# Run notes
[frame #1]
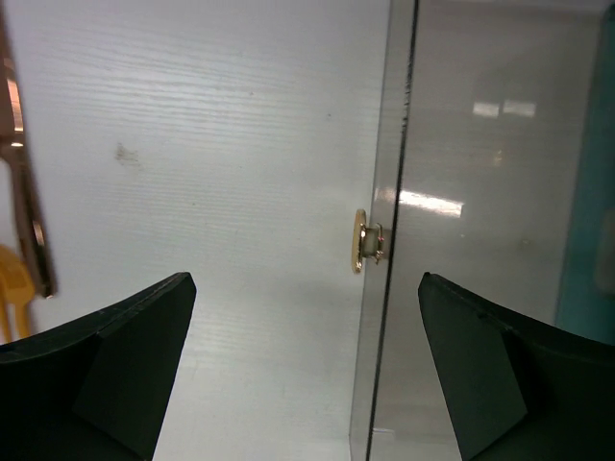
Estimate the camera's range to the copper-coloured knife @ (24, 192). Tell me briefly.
25.6 centimeters.
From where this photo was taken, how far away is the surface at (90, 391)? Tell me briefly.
8.1 centimeters or so.
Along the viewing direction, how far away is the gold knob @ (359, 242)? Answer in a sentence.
I'd estimate 26.5 centimeters.
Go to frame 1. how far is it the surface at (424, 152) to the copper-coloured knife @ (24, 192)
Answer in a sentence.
They're about 27.4 centimeters apart.
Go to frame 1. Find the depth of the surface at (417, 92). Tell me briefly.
About 25.0 centimeters from the camera.
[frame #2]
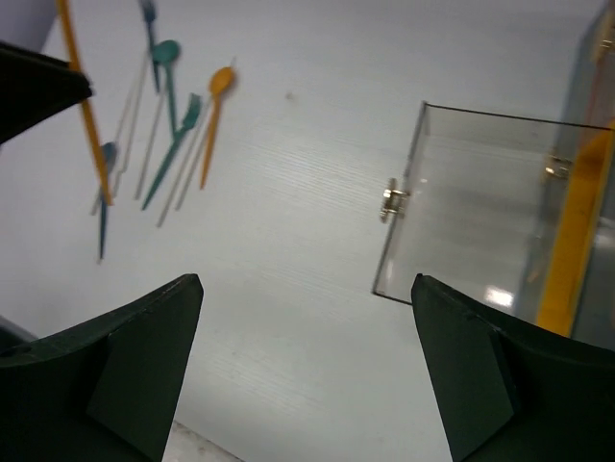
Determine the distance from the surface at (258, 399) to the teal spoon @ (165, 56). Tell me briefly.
~49.5 centimeters
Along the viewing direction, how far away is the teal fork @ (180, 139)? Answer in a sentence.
I'd estimate 53.4 centimeters.
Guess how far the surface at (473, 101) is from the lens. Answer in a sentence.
It's about 42.9 centimeters away.
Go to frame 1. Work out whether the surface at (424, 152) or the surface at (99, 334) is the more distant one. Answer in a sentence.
The surface at (424, 152), it's more distant.
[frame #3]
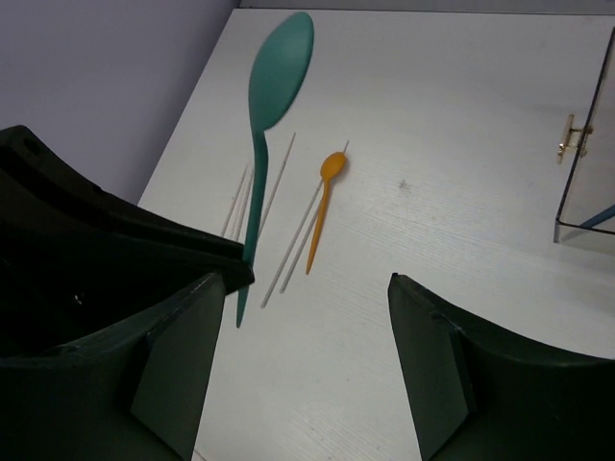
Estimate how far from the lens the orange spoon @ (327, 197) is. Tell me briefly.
Depth: 52.5 centimeters.
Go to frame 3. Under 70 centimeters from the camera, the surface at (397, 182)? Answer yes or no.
Yes.
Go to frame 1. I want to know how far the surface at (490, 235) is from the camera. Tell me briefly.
26.6 centimeters or so.
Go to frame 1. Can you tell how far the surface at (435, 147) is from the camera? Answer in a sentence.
It's roughly 25.6 centimeters from the lens.
